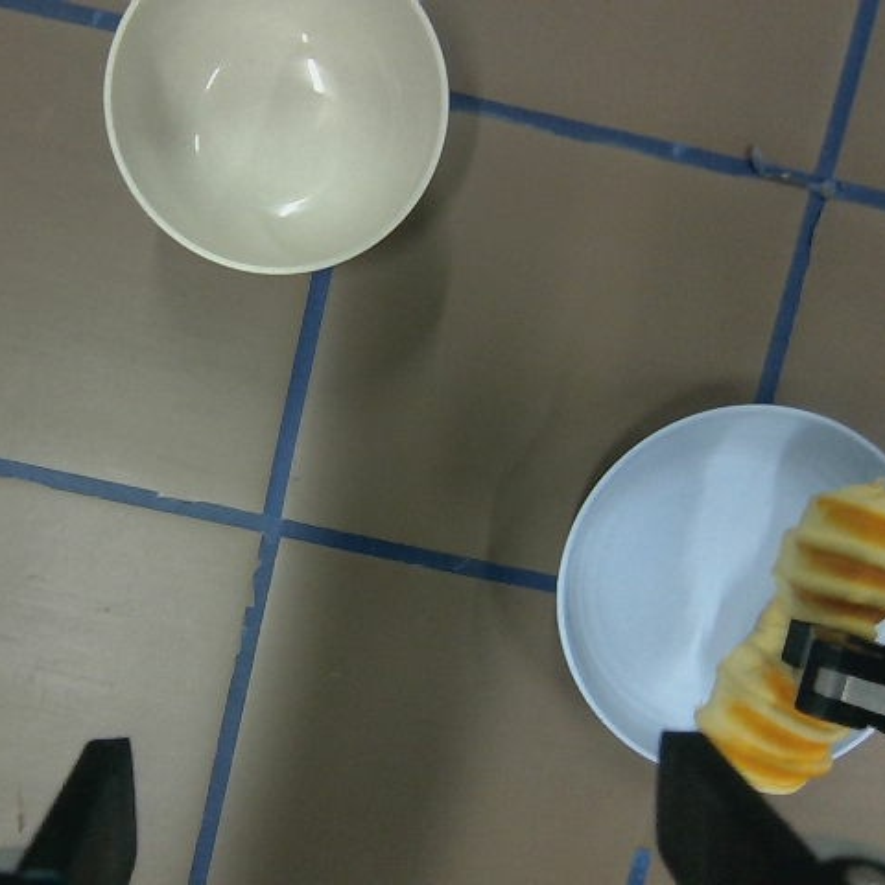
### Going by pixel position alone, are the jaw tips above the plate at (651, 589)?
no

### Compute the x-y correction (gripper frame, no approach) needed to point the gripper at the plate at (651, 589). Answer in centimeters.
16.2 centimeters right, 5.4 centimeters down

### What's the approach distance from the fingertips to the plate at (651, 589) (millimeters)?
299 millimeters

